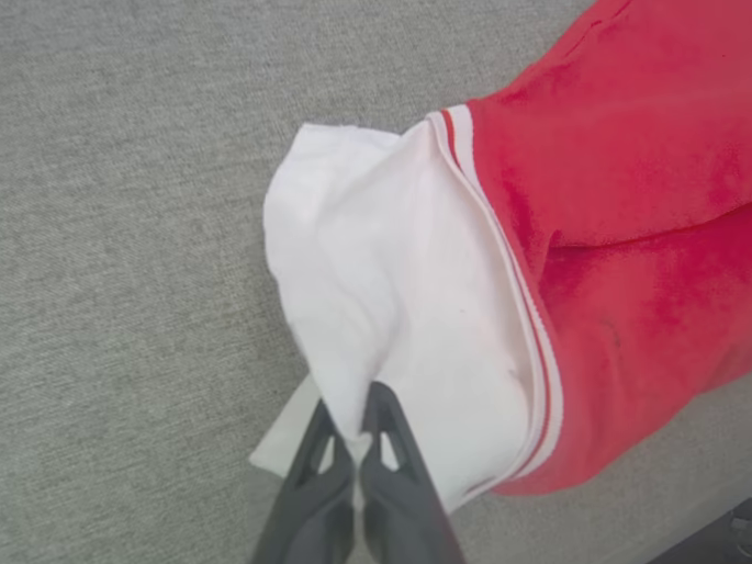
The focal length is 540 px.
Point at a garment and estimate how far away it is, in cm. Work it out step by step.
Position in the image: (674, 203)
Edge pixels: (563, 35), (723, 384)
Size in pixels = sqrt((723 - 563)^2 + (384 - 35)^2) = 384 px
Actual size: about 15.9 cm
Distance from the camera = focal length * actual size / size in pixels = 540 * 15.9 / 384 = 22.4 cm
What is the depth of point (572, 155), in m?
0.200
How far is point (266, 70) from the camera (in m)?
0.191
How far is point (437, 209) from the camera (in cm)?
17.6
